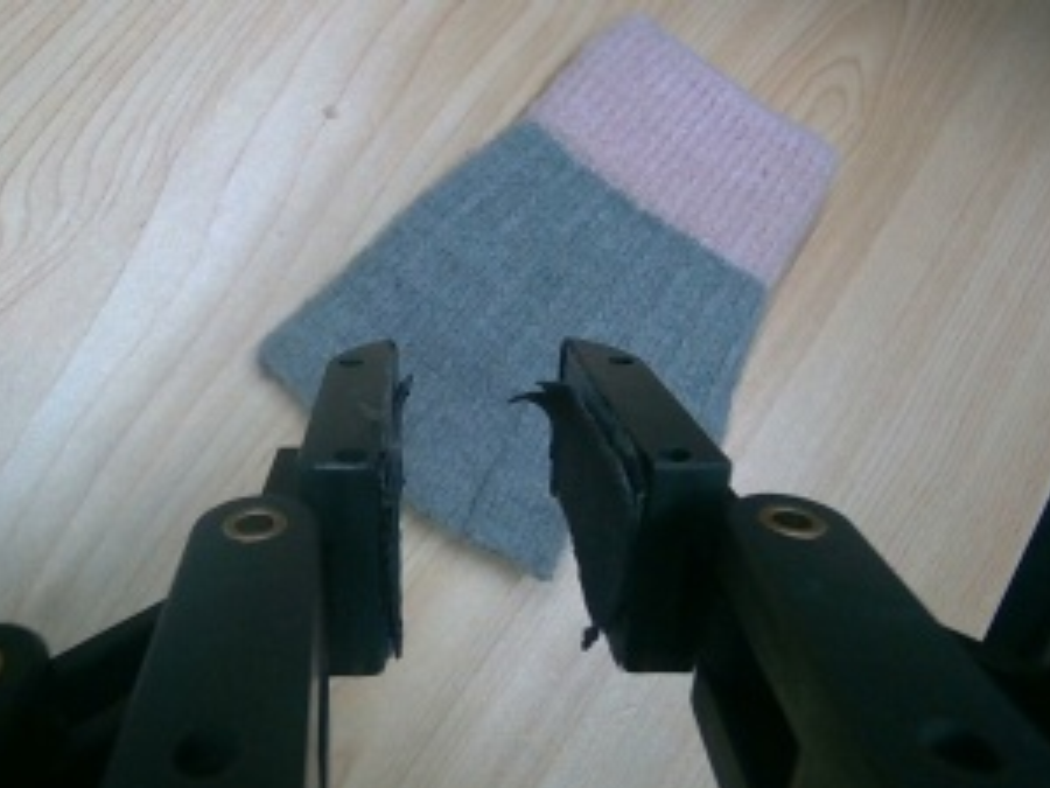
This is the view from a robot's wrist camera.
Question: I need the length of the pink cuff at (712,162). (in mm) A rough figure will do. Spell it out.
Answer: eighty-eight millimetres

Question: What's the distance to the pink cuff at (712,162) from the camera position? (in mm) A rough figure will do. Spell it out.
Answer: two hundred twenty-nine millimetres

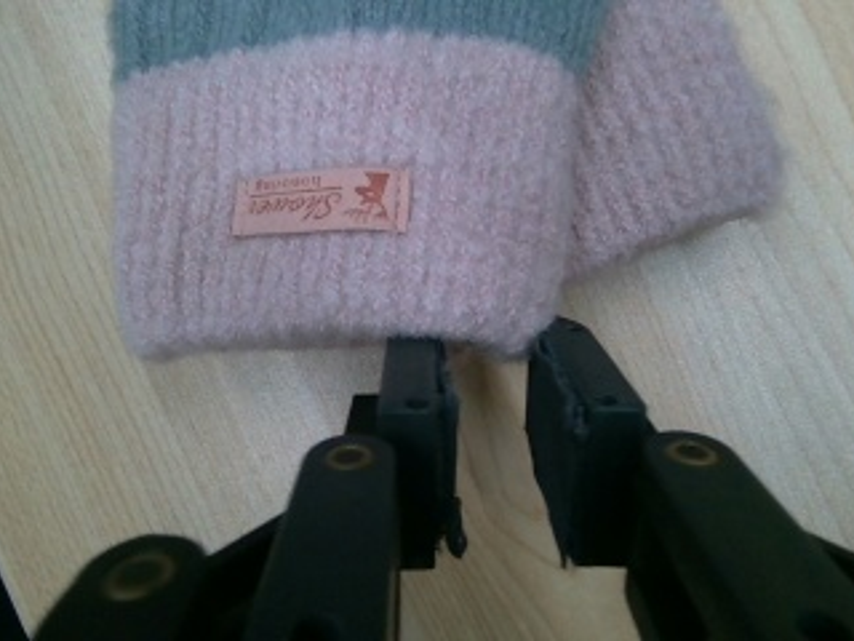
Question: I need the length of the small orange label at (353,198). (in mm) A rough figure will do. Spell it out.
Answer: thirty-one millimetres

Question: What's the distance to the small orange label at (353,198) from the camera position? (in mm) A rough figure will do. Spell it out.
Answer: one hundred two millimetres

